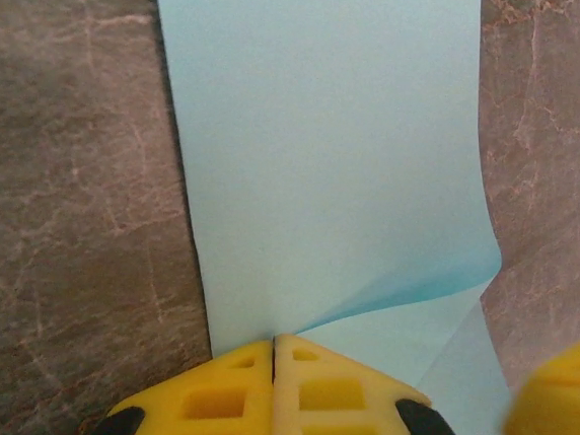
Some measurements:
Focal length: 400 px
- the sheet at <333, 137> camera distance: 9.3 cm
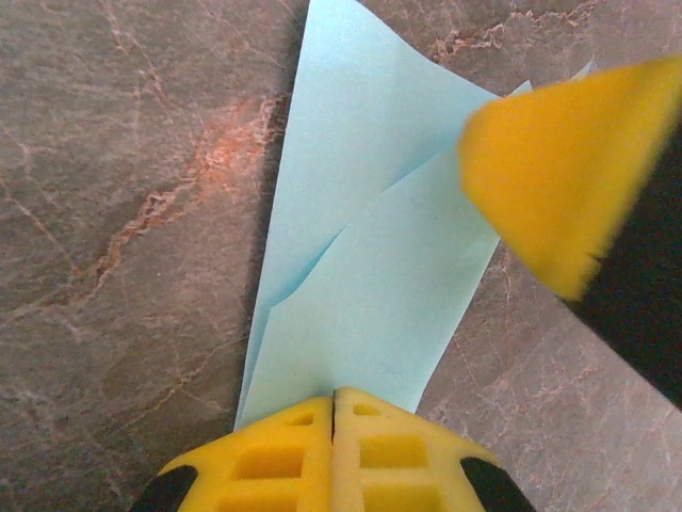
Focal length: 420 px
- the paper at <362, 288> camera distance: 9.6 cm
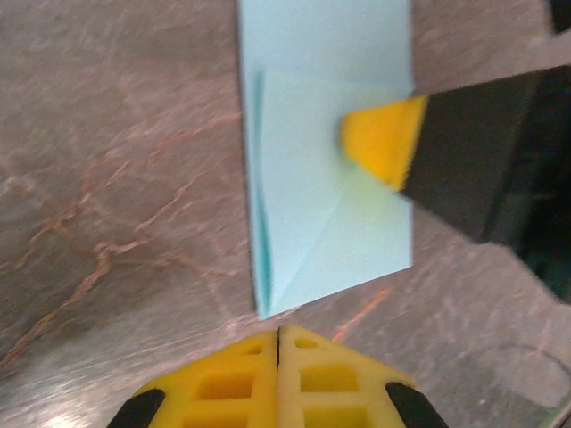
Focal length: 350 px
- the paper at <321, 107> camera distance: 14.8 cm
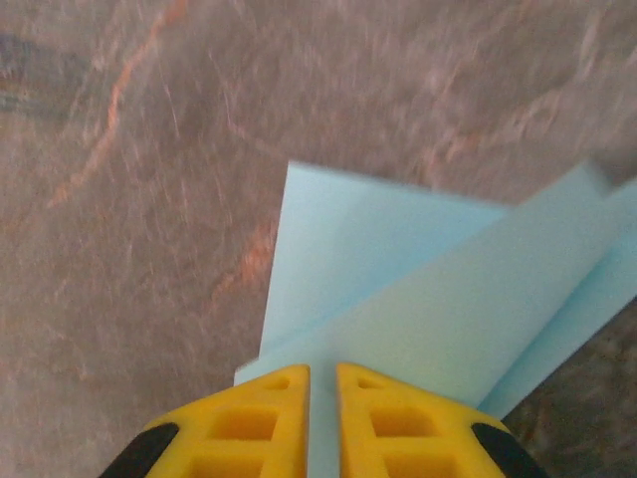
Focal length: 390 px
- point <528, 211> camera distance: 7.0 cm
